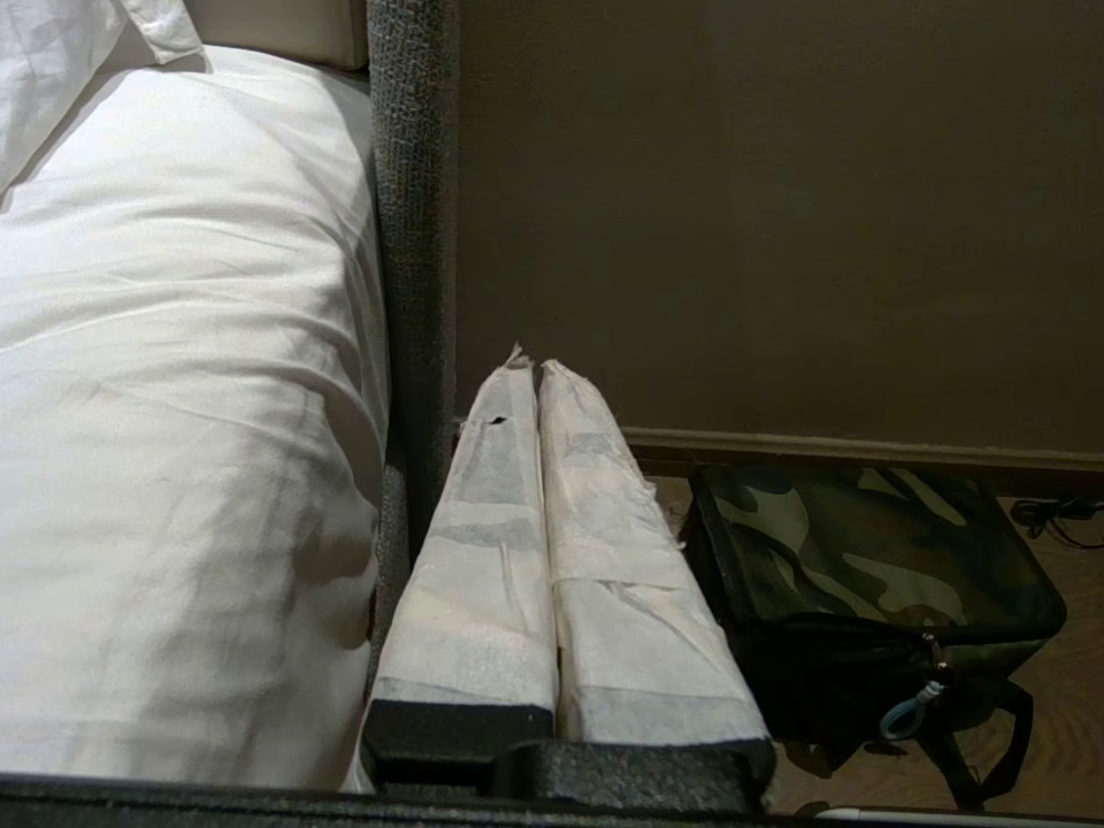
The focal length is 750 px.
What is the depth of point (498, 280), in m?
0.82
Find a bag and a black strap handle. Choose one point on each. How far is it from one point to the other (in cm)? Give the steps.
Bag: pixel (883, 599), depth ≈ 68.3 cm
Black strap handle: pixel (1017, 703), depth ≈ 65.7 cm
Offset in the image plane ≈ 13.6 cm
Depth offset = 68.3 − 65.7 = 2.6 cm
Distance = √(offset in the image plane² + depth offset²) = √(13.6² + 2.6²) = 13.8 cm
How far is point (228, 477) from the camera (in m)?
0.27
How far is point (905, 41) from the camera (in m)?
0.62
